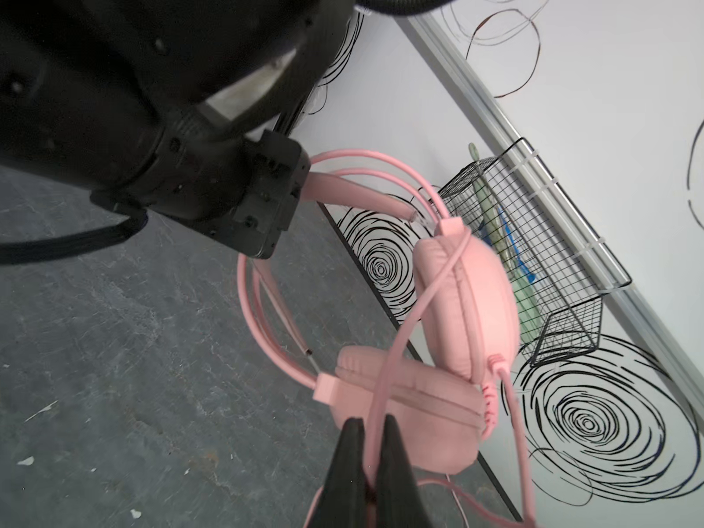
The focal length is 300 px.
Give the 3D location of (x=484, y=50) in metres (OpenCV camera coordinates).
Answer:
(0.226, -0.340, 0.487)

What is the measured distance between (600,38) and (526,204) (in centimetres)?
22.6

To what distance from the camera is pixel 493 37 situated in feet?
1.556

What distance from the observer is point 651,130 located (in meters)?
0.382

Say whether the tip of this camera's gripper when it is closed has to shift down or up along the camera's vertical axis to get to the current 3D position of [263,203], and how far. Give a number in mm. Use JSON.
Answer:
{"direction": "up", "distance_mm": 81}

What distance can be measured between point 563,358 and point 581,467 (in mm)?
220

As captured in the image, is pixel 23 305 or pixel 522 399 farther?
pixel 522 399

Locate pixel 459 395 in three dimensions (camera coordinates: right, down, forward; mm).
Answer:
(61, 70, 165)

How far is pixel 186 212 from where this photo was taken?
15.2cm

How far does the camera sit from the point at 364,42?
0.631 metres

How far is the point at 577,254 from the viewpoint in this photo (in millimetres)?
443

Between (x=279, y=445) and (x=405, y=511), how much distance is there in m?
0.460

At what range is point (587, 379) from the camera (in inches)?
20.46

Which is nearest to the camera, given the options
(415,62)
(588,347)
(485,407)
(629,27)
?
(485,407)

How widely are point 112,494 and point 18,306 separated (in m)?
0.233

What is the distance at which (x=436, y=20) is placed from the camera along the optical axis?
0.522 metres

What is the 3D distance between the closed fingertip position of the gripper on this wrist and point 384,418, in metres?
0.011

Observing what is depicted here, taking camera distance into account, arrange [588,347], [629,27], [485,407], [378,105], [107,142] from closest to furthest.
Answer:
[107,142], [485,407], [629,27], [588,347], [378,105]

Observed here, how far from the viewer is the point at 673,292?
40.9cm

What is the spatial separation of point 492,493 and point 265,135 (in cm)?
80.3

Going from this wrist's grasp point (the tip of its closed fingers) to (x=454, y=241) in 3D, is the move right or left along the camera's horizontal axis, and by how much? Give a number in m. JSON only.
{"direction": "right", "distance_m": 0.069}

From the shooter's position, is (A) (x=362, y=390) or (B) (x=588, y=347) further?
(B) (x=588, y=347)

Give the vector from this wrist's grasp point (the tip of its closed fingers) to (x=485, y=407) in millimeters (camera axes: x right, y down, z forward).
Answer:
(74, 29, 75)

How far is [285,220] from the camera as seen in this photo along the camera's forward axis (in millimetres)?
175

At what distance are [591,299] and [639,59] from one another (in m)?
0.318

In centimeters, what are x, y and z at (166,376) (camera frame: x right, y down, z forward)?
(-25.0, 14.3, 41.5)

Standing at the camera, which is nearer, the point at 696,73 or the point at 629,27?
the point at 696,73
